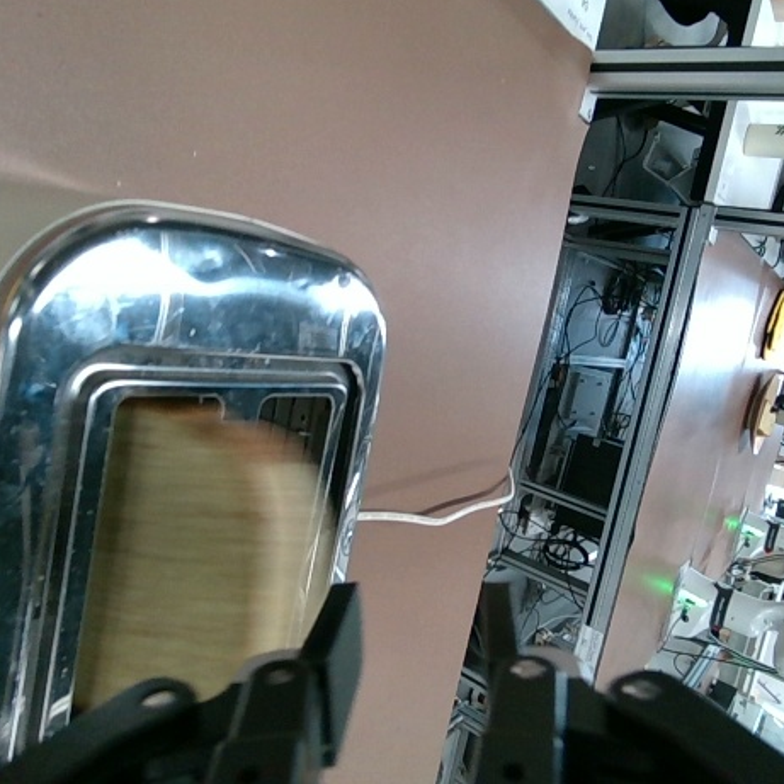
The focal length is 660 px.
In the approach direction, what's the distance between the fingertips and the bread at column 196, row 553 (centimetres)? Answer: approximately 3 cm
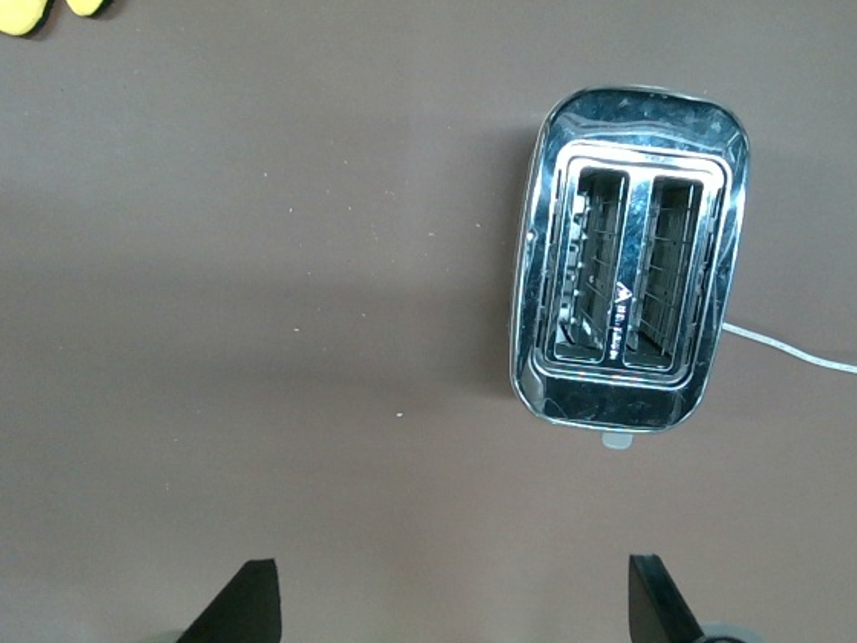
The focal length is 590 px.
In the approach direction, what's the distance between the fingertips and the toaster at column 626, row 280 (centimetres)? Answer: approximately 27 cm
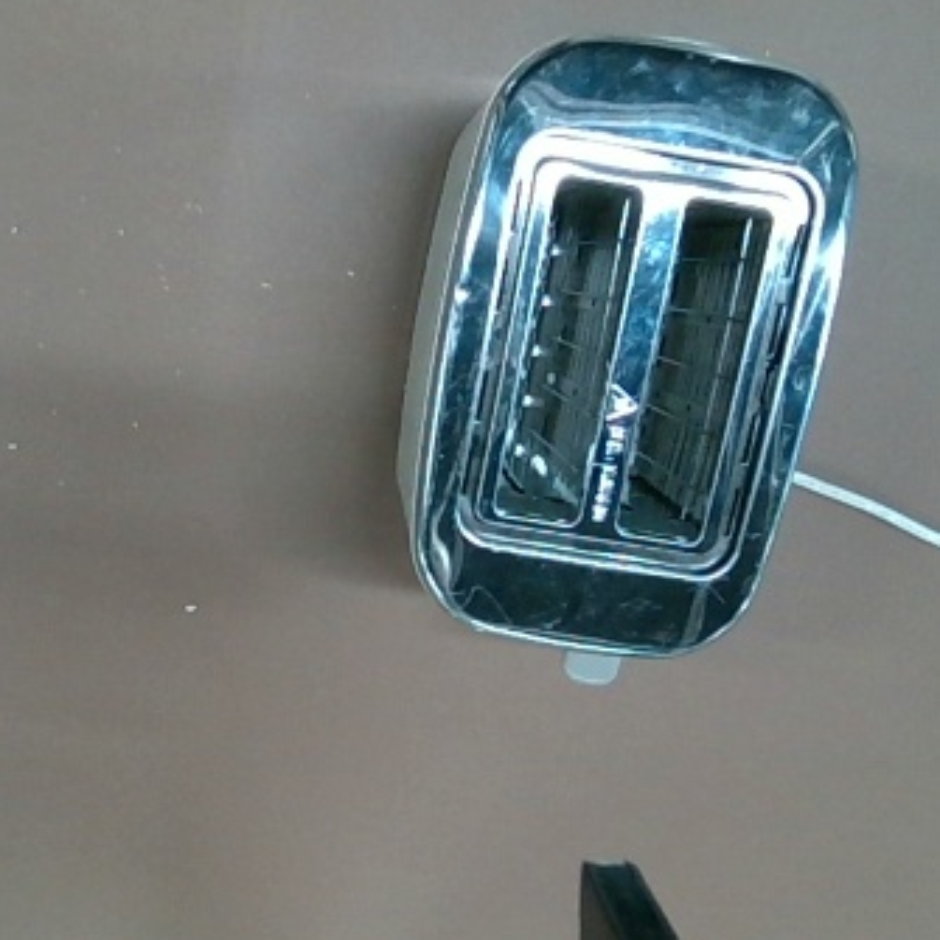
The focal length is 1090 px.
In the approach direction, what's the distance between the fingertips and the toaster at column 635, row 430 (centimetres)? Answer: approximately 28 cm
